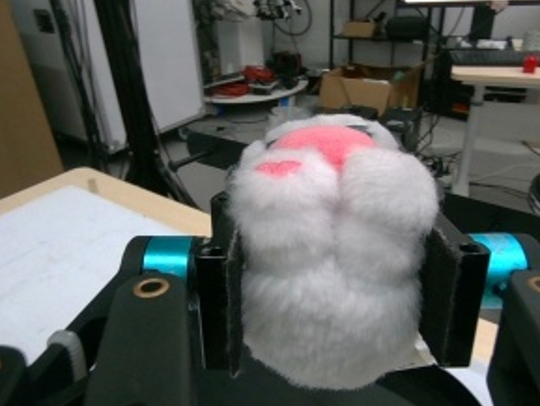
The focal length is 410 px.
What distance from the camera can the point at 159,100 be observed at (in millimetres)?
2364

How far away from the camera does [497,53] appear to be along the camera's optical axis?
1302 mm

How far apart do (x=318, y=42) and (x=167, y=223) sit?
3.136m

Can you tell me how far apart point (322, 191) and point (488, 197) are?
1.994m

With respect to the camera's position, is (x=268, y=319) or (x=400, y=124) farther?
(x=400, y=124)

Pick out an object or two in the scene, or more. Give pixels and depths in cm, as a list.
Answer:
- fluffy white plush toy [333, 261]: 8.5 cm

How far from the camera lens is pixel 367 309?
0.083 meters

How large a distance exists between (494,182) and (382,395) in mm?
1917

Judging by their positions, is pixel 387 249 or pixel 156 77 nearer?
pixel 387 249

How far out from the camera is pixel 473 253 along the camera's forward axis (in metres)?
0.075

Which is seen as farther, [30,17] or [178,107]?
[178,107]

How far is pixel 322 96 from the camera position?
9.160 feet

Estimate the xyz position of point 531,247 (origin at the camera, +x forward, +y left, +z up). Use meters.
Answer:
(0.082, -0.054, -0.009)

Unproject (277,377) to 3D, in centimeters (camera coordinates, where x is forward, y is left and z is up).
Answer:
(34.4, -0.7, -14.7)

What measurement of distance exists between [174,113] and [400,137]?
55.35 inches

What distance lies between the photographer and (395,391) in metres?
0.324

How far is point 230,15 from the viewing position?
9.144 ft

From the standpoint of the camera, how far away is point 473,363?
0.346 m
